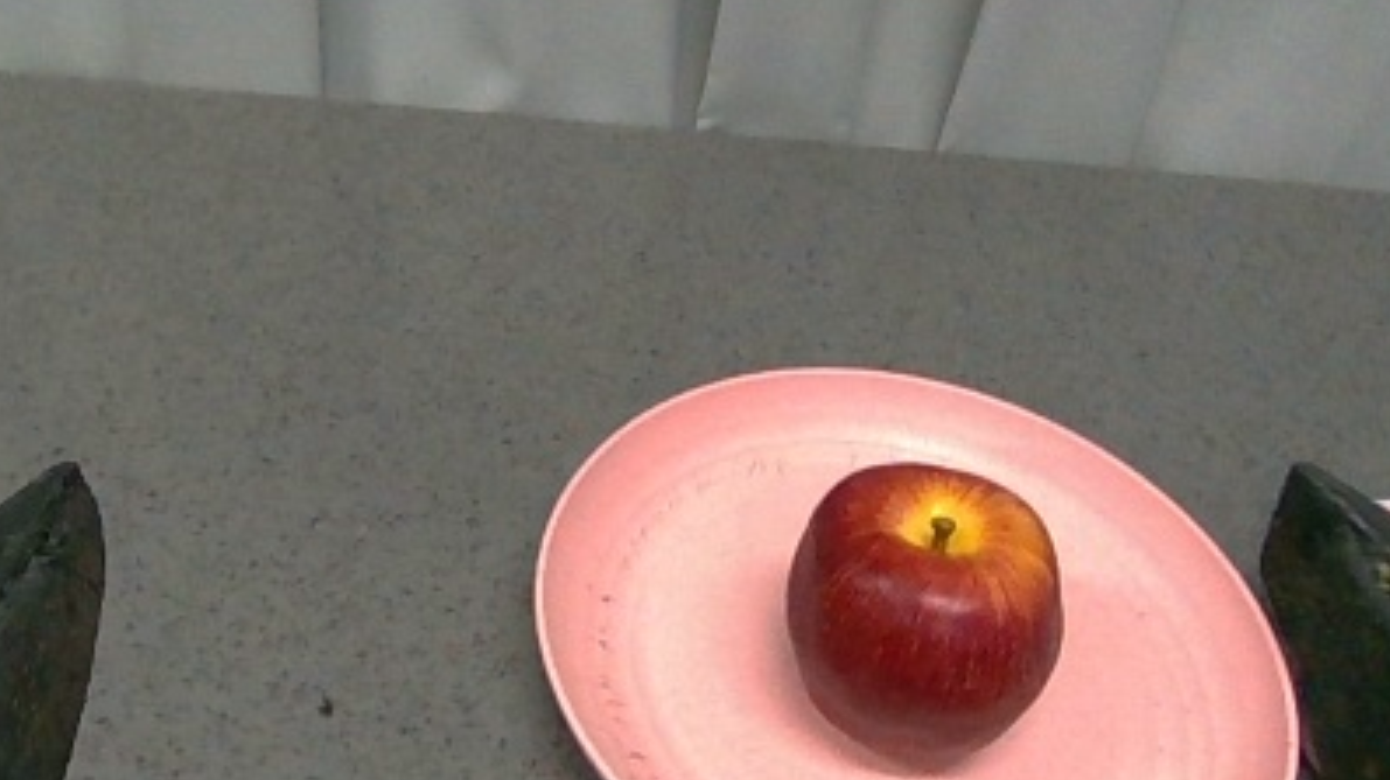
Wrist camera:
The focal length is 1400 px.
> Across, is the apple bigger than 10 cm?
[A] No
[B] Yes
A
